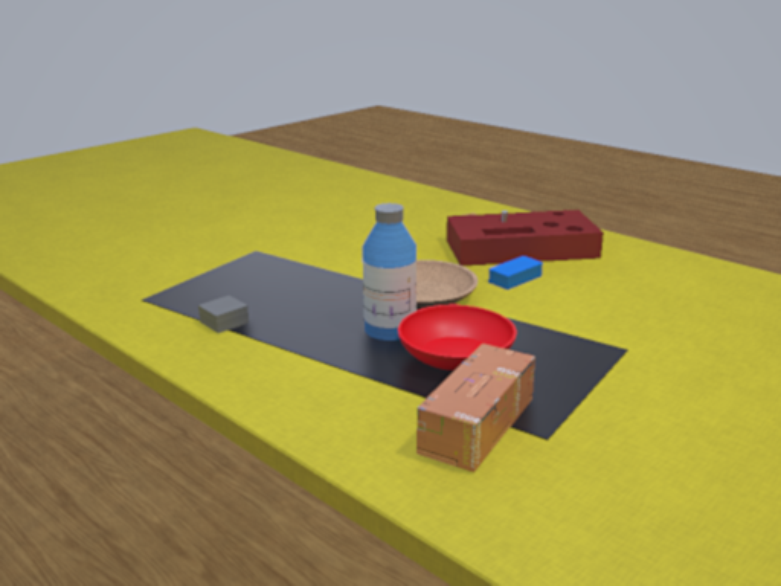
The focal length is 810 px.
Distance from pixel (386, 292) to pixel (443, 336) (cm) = 8.1
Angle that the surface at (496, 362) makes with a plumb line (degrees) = 90
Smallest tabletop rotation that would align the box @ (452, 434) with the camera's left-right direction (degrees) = 60
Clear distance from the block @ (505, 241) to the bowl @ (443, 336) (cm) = 19.4
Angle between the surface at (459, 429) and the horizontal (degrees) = 89
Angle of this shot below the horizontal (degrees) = 24
